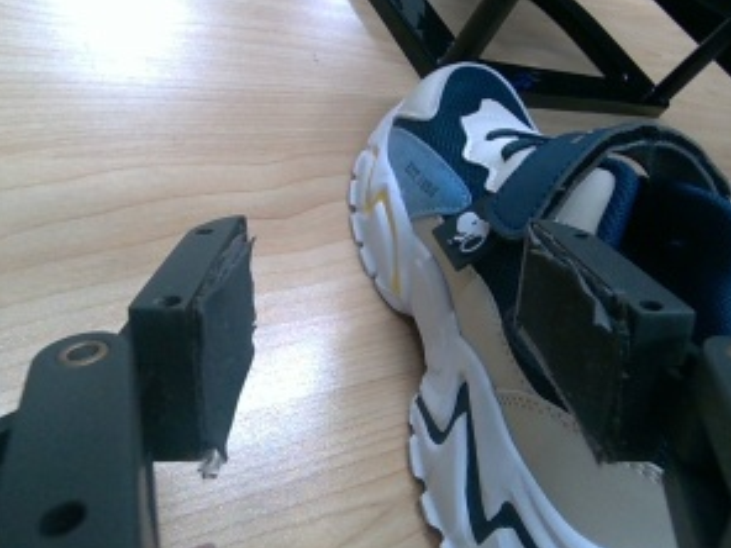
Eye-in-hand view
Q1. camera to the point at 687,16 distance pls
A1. 69.5 cm

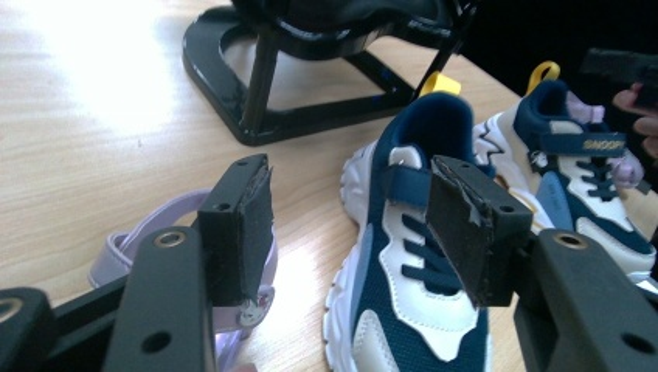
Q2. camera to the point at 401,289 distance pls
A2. 17.3 cm

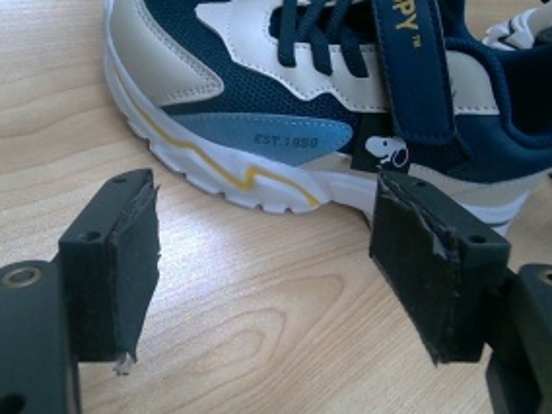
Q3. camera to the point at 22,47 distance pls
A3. 17.8 cm

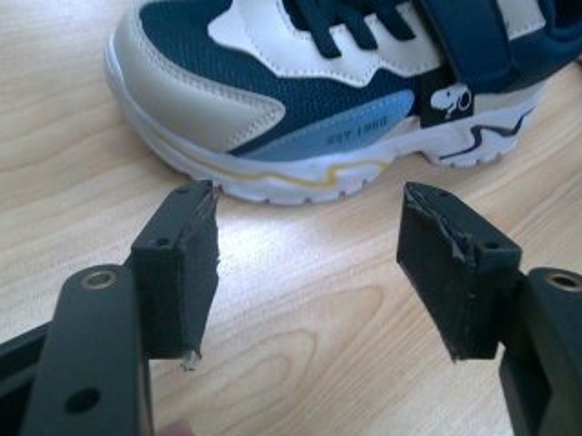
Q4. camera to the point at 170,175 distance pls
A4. 16.3 cm

